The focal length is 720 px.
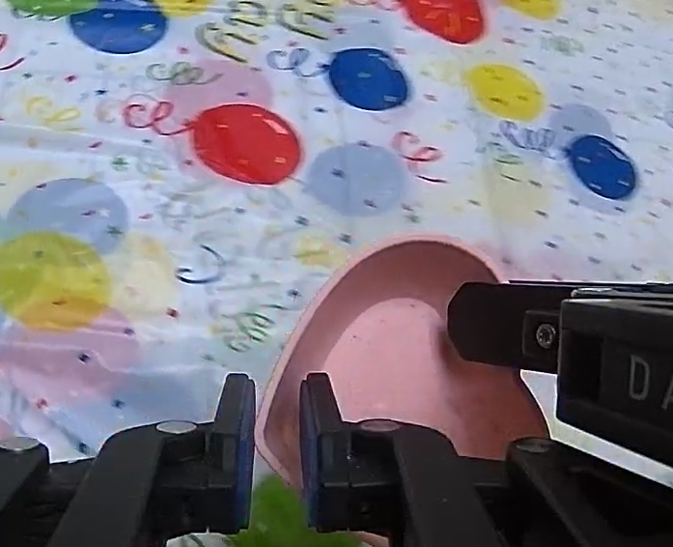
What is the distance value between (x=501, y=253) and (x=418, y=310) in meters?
0.16

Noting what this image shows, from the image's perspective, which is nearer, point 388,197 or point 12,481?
point 12,481

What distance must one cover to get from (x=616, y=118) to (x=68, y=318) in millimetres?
308

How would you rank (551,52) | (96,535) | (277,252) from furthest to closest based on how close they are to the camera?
(551,52), (277,252), (96,535)

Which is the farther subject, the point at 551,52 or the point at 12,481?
the point at 551,52

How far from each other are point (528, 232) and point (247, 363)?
14.9cm

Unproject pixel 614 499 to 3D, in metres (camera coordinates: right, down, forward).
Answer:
(0.037, 0.030, 0.087)

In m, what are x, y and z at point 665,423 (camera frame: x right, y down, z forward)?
(0.045, 0.021, 0.090)

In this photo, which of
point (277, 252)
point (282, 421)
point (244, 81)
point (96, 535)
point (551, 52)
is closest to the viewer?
point (96, 535)

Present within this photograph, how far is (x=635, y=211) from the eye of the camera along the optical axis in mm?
362

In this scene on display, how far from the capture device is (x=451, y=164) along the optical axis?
34.1cm

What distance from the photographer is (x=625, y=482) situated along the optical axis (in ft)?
0.29

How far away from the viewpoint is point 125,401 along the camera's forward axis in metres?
0.26

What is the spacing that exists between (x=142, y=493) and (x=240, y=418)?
0.04 meters

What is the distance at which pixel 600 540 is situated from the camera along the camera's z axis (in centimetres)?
7.3

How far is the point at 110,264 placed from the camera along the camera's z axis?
28.1cm

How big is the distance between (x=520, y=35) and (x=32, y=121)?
0.27 m

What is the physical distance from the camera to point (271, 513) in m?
0.26

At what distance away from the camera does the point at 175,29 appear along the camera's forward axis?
333mm

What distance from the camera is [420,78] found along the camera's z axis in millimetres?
358

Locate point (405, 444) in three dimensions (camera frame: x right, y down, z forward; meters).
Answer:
(0.010, 0.025, 0.103)

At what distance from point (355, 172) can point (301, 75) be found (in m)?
0.06

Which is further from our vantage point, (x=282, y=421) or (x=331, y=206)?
(x=331, y=206)
